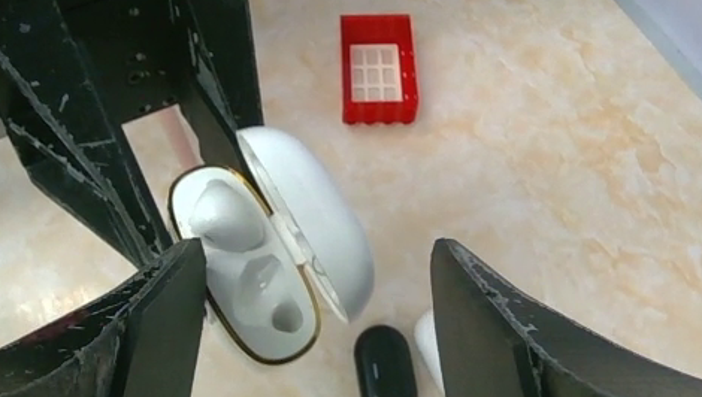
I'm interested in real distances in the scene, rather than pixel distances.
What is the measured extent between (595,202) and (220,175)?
1.474 feet

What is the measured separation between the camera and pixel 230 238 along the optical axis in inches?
5.88

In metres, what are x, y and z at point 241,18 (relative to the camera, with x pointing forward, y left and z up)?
(0.164, 0.028, 0.047)

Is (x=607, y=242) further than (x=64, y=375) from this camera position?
Yes

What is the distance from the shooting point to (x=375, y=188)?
540 mm

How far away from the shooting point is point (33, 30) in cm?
14.2

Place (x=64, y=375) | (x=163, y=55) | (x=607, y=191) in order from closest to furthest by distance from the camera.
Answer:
(x=64, y=375) → (x=163, y=55) → (x=607, y=191)

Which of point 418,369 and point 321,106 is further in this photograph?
point 321,106

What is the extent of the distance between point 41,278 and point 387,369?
0.901ft

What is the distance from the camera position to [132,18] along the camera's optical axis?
7.17 inches

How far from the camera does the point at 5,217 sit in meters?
0.518

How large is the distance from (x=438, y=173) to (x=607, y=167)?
14.6 centimetres

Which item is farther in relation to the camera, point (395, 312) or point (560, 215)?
point (560, 215)

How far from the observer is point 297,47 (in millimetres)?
602

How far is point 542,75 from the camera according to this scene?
59.5 centimetres

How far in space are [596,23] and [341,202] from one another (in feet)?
1.847

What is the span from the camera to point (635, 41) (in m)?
0.618

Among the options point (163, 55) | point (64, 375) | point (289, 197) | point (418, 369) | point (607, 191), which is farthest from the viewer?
point (607, 191)

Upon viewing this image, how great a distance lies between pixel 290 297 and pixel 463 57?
491mm

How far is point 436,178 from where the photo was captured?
54.5 cm

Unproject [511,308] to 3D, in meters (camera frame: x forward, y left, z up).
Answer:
(0.101, -0.025, -0.017)

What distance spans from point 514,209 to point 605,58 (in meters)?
0.190

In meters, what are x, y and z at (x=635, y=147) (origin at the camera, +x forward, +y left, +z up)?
(0.565, -0.248, 0.045)
